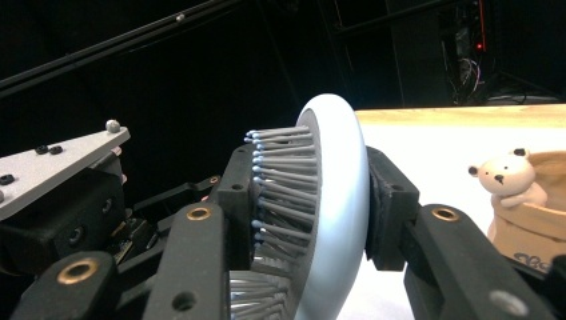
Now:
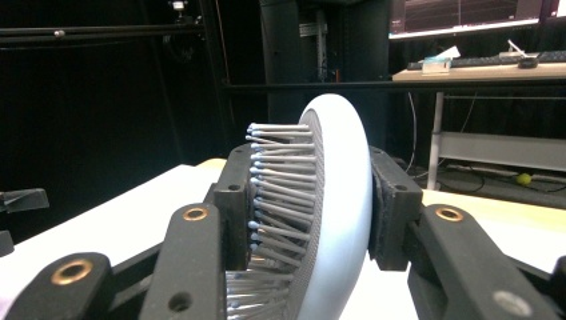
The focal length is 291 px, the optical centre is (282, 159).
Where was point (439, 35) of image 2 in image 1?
out of view
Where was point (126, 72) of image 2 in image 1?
[240, 41]
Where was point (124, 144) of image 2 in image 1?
[251, 114]
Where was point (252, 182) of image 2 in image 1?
moved
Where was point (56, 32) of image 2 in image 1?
[178, 17]
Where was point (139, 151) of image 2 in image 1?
[265, 118]
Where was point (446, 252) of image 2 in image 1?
on the gripper
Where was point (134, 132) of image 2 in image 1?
[257, 100]
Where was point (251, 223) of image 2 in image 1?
moved
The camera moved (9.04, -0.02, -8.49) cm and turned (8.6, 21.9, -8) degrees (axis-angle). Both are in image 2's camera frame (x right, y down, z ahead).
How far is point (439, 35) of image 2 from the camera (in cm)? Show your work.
Same point in image 1: out of view, so can't triangulate
Estimated depth ≈ 135.6 cm
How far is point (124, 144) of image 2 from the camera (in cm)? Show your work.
Same point in image 1: (251, 114)
Lens distortion: small
With the camera's turn undone = (251, 114) rotated by (-8.6, -21.9, 8) degrees = (133, 143)
Shift in x = 133 − 124 = 9 px, too small to triangulate
Estimated depth ≈ 128.9 cm
